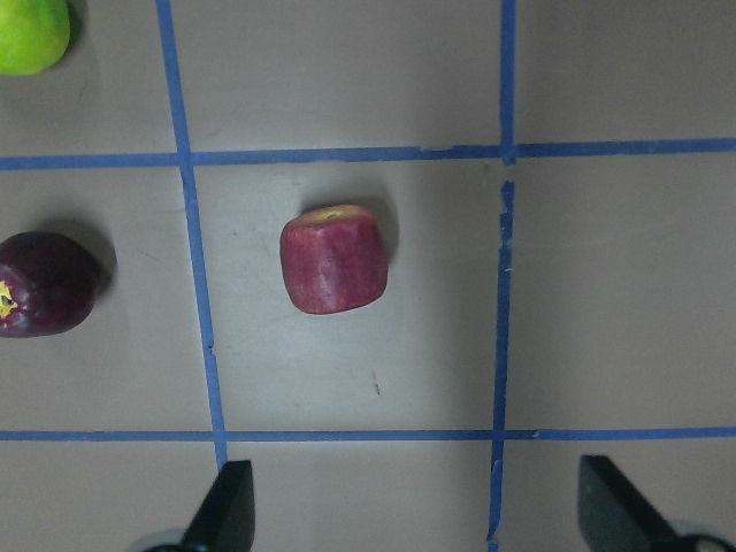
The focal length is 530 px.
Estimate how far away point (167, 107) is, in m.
0.39
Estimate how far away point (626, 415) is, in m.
0.45
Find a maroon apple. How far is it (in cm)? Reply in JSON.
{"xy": [40, 285], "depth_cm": 35.9}
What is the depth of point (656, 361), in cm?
43.3
